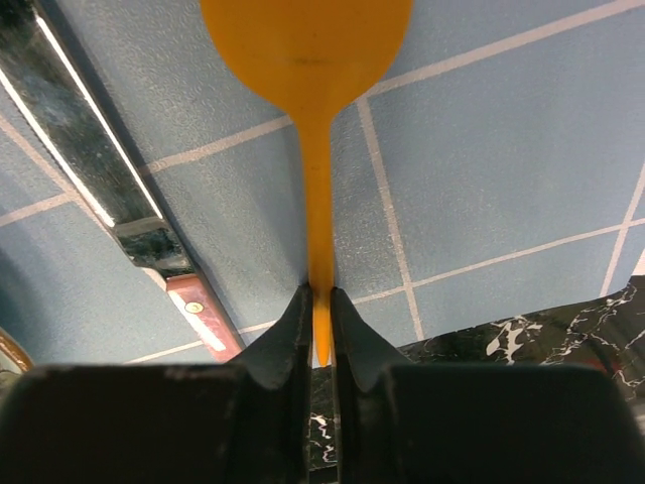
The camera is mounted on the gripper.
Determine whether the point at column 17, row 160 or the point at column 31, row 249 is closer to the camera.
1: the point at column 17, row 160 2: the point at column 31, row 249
1
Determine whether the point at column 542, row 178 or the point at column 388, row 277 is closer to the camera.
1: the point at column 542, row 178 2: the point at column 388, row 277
1
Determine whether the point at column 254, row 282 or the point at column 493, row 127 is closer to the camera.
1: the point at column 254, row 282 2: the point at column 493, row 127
2
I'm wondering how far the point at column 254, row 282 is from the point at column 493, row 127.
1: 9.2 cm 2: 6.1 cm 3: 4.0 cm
1
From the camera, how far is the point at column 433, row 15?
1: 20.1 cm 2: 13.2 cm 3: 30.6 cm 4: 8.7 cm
4
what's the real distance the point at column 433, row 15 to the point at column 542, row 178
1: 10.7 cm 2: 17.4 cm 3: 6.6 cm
3
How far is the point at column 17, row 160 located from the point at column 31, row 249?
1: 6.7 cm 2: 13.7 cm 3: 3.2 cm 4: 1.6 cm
3
